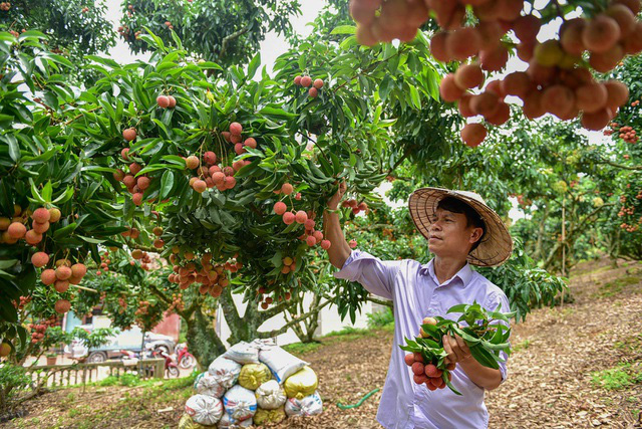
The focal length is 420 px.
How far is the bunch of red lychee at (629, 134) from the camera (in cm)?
531.6
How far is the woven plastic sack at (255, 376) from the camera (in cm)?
447.7
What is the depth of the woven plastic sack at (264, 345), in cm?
499.2
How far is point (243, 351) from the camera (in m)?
4.578
